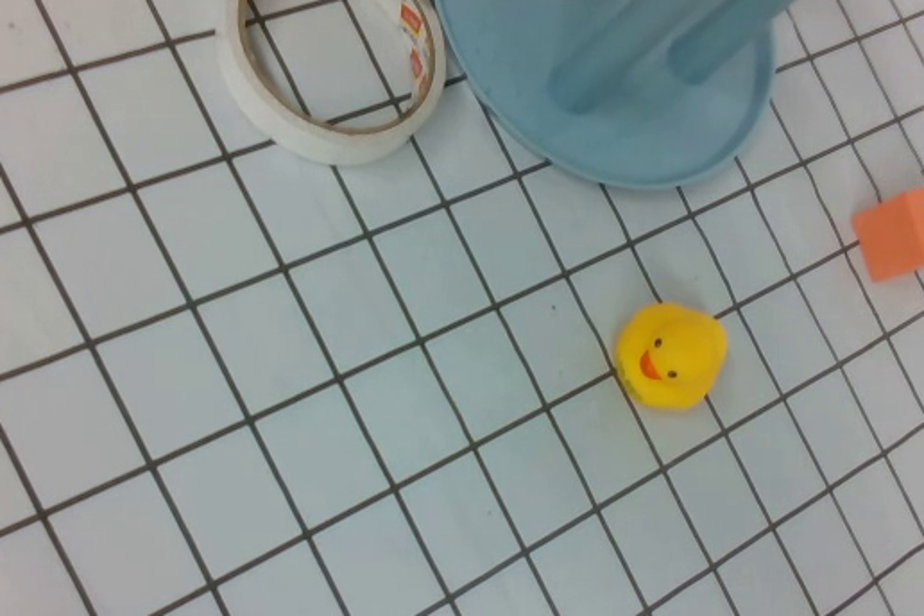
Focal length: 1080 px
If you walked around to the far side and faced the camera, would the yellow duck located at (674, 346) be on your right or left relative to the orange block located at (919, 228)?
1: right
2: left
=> 1
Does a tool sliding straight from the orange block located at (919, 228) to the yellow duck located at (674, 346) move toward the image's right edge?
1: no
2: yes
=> 1
